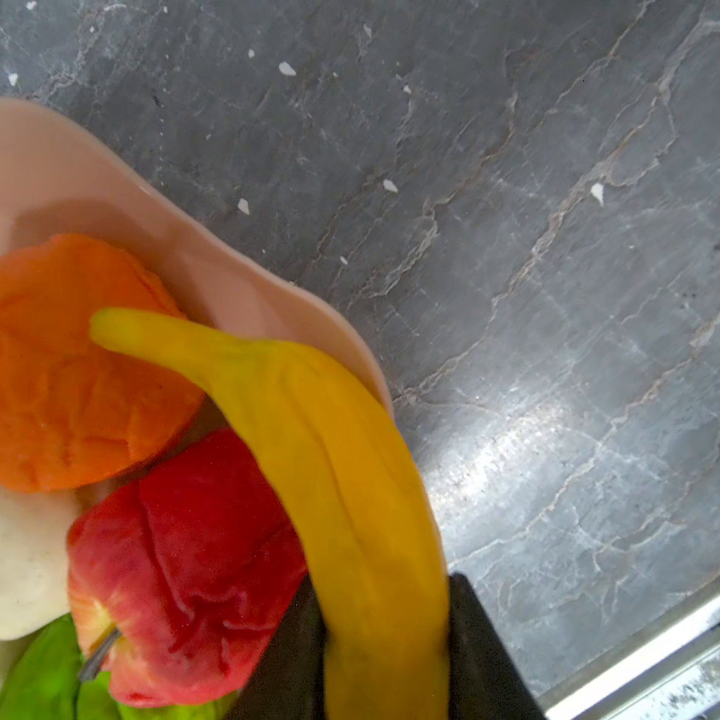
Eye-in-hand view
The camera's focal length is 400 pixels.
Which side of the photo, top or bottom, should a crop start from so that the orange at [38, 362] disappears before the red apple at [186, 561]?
Top
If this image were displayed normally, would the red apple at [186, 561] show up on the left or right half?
Left
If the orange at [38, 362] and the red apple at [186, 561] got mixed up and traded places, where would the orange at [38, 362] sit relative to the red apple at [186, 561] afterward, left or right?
Right
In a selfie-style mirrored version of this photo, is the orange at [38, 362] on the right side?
Yes
